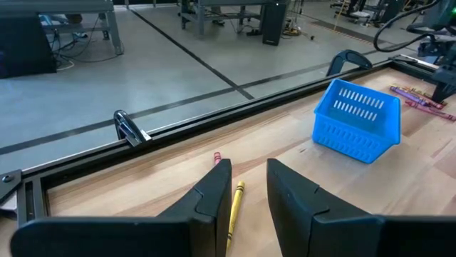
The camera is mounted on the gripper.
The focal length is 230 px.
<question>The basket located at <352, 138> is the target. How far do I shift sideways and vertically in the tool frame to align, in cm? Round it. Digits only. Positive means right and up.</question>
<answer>[16, -7]</answer>
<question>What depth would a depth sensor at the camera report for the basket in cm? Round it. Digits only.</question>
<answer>32</answer>
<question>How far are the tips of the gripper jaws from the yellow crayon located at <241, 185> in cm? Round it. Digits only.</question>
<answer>18</answer>
